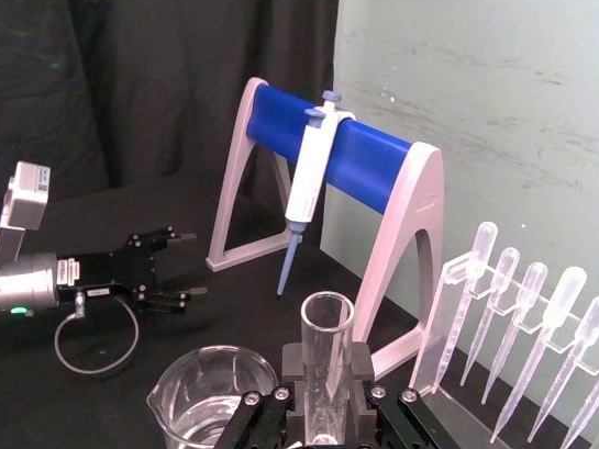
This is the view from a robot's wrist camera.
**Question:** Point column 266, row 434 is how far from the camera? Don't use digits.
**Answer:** One hundred twenty millimetres

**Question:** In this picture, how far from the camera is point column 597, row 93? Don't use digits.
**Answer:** Six hundred six millimetres

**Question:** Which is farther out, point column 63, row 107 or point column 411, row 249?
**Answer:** Point column 411, row 249

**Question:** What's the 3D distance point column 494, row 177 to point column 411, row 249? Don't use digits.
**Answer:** Two hundred sixty-three millimetres

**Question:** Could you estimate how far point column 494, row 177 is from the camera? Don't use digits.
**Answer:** Seven hundred sixty-one millimetres

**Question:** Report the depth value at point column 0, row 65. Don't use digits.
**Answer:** Six hundred sixty-four millimetres

